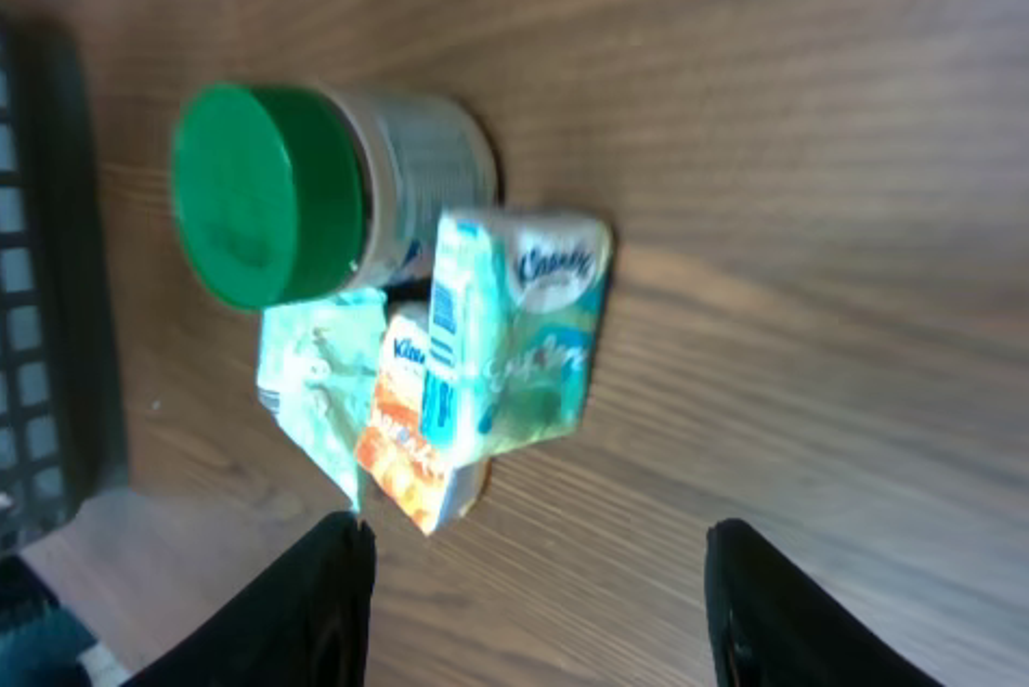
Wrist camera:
length the jar at pixel (317, 174) please -> 0.098m
How much jaw opening does the jar at pixel (317, 174) require? -> 0.059m
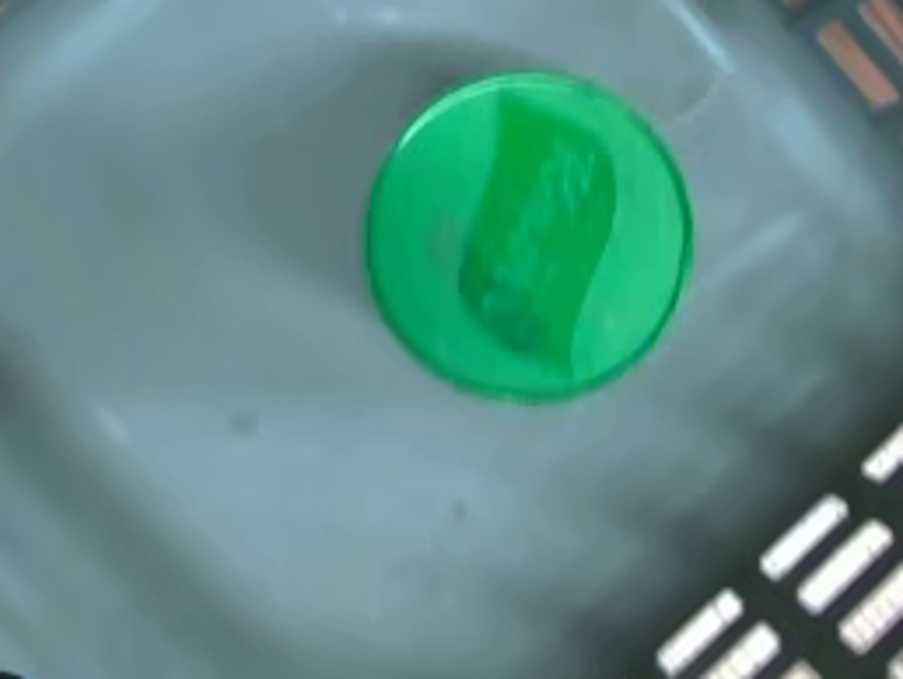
How much jaw opening does the ribbed green lid at pixel (526, 215) require? -> 0.063m
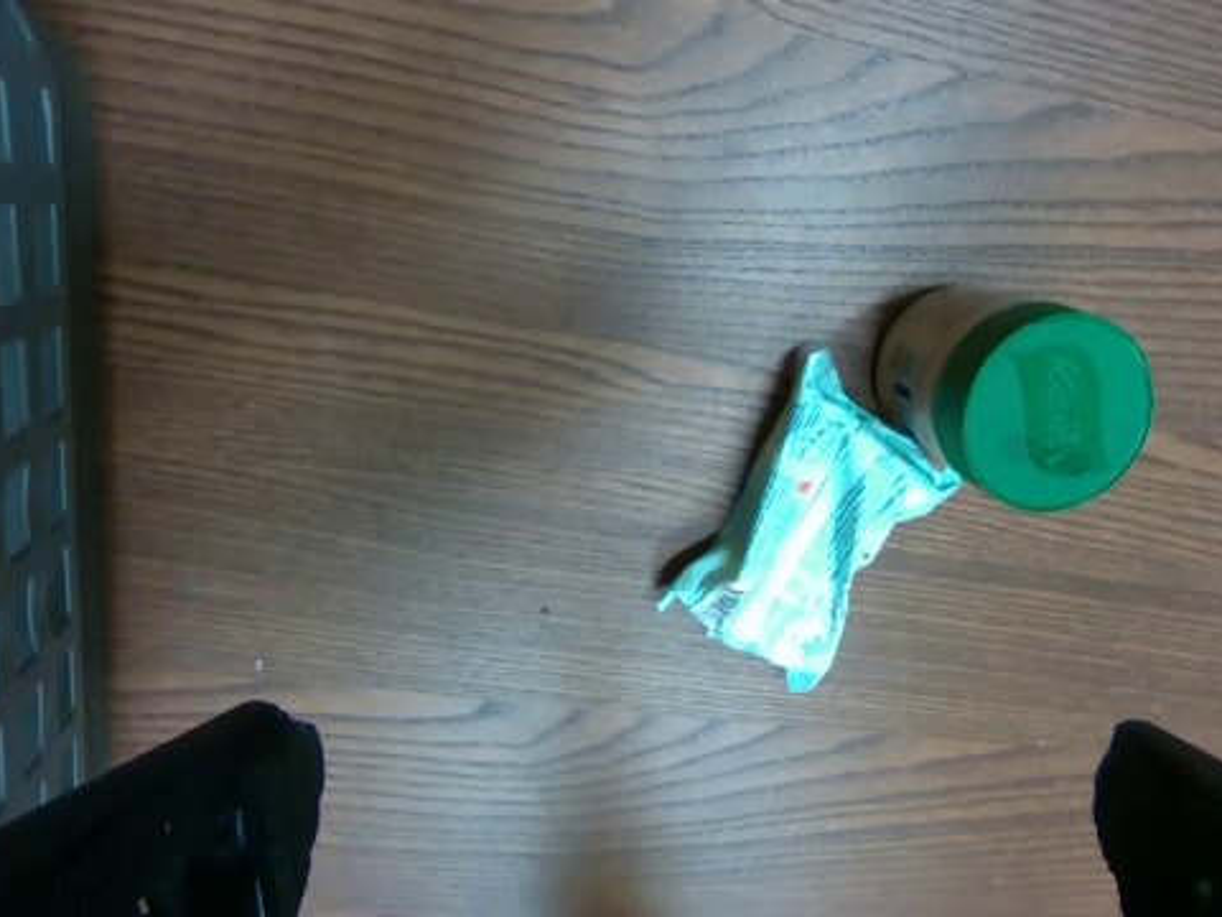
How much jaw opening does the green-lidded can at pixel (1017, 385) require? -> 0.060m
